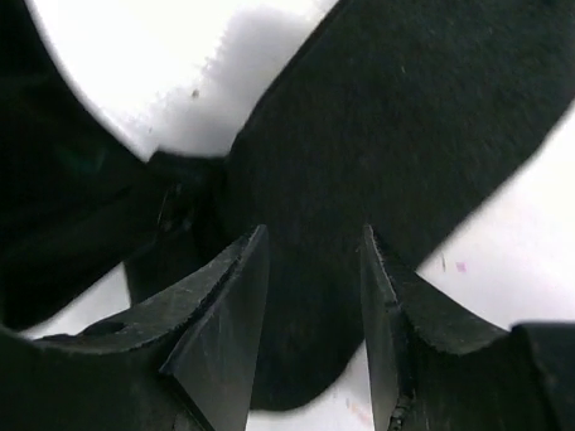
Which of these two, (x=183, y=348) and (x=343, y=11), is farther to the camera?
(x=343, y=11)

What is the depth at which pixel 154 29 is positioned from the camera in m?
0.201

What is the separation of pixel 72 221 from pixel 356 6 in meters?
0.125

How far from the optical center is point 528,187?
176 mm

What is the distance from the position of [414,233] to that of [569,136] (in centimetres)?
6.8

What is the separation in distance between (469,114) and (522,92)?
21mm

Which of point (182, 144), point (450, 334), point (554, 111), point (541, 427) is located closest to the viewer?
point (541, 427)

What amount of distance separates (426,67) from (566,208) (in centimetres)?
7.4

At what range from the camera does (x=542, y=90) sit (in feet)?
0.559

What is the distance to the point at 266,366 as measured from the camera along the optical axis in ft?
0.625

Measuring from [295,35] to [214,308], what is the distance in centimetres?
13.3

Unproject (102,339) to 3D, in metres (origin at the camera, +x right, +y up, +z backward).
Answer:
(-0.025, -0.017, -0.071)

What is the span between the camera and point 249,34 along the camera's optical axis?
194 millimetres

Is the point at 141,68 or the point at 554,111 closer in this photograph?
the point at 554,111

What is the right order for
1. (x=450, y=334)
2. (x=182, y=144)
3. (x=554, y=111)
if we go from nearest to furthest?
(x=450, y=334)
(x=554, y=111)
(x=182, y=144)

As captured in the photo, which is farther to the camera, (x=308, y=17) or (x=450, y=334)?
(x=308, y=17)

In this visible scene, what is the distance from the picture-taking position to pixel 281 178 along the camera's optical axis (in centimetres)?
18.9

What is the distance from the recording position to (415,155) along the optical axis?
180 mm

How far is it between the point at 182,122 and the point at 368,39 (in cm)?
8.0

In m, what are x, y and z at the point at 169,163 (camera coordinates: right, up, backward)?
(-0.043, 0.020, -0.186)

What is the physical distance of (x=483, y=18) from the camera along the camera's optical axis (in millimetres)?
174

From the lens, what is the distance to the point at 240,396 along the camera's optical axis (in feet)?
0.384

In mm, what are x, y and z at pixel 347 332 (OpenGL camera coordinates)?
(23, -43, -186)
